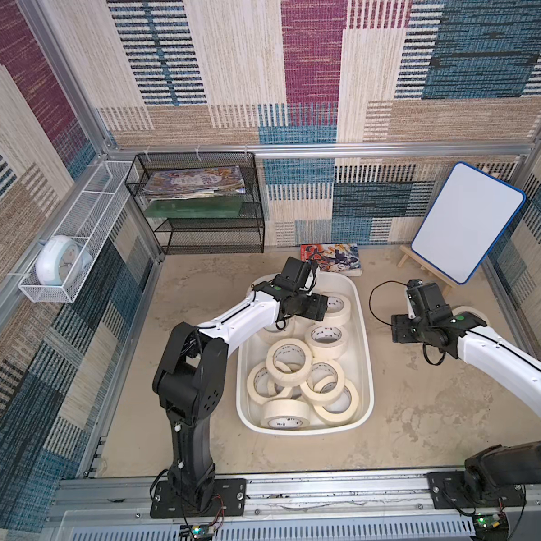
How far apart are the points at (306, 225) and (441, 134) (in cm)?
50.3
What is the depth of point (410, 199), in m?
1.140
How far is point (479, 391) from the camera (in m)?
0.901
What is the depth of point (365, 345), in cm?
88.7
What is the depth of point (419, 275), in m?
1.118
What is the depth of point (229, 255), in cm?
122.0
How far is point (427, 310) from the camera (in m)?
0.691
